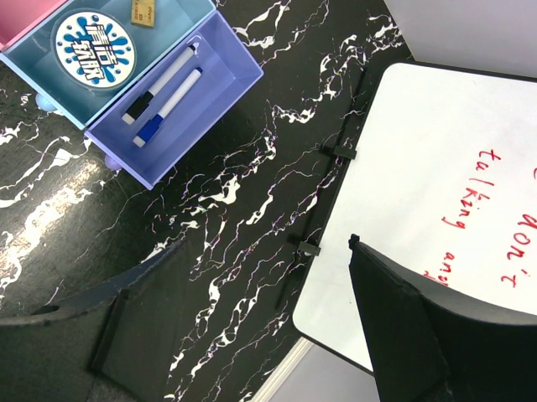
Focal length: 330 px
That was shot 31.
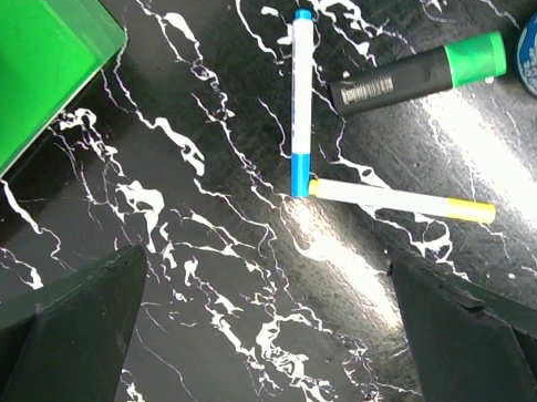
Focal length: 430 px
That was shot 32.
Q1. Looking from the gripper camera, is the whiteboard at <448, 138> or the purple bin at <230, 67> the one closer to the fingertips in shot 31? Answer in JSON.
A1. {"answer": "purple bin"}

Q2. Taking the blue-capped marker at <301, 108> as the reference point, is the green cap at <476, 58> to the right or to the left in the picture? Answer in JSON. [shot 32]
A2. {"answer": "right"}

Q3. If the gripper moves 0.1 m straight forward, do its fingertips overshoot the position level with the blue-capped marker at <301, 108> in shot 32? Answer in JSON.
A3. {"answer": false}

